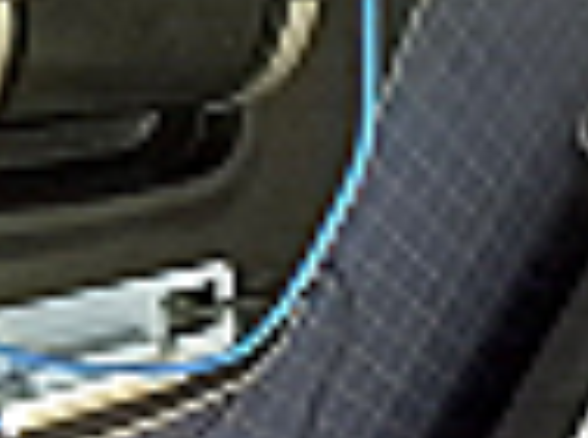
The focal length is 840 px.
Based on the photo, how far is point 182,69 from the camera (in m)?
0.352

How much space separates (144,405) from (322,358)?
0.672m

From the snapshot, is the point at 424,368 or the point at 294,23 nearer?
the point at 294,23

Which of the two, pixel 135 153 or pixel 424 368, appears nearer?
pixel 135 153

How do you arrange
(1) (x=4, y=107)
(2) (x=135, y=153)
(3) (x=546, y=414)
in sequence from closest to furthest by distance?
1. (1) (x=4, y=107)
2. (2) (x=135, y=153)
3. (3) (x=546, y=414)

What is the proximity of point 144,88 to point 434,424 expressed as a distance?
107.3 cm

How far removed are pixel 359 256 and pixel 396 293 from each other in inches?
4.12

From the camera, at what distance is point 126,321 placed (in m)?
0.443

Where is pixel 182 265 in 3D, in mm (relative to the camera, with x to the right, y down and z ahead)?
(-63, 26, 465)

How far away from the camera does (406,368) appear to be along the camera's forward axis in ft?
4.092

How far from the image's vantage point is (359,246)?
111.7cm

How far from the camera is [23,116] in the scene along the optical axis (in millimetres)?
326

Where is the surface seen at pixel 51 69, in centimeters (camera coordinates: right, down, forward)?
(-9.2, -5.7, 30.6)

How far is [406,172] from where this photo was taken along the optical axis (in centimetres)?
114.5

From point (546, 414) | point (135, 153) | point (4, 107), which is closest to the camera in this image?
point (4, 107)

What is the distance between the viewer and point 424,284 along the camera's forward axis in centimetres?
123.3

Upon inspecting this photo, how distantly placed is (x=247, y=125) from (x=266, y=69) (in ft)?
0.223

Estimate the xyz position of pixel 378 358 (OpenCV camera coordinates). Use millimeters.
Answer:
(108, 192, 1199)

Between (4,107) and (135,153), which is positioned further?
(135,153)

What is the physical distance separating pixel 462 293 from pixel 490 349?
0.136 metres

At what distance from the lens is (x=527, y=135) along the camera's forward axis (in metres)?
1.311

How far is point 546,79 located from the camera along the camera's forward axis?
131.0 centimetres

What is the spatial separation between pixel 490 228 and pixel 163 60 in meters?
1.021
